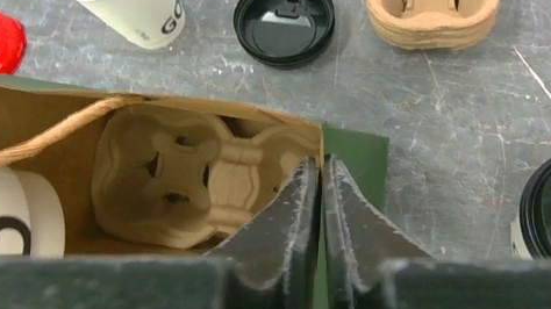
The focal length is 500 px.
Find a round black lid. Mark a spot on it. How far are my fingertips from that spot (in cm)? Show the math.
Where the fingertips would meet: pixel (320, 169), depth ≈ 15.0 cm
Round black lid: pixel (285, 9), depth ≈ 47.6 cm
Forward = object depth - fingertip depth = 47.6 - 15.0 = 32.6 cm
Right of the fingertips ≈ -3.6 cm
Down from the fingertips ≈ -11.5 cm
Total distance = √(forward² + right² + down²) = √(32.6² + (-3.6)² + (-11.5)²) = 34.8 cm
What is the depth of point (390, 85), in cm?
45.4
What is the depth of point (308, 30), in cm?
46.5
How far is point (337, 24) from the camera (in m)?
0.484
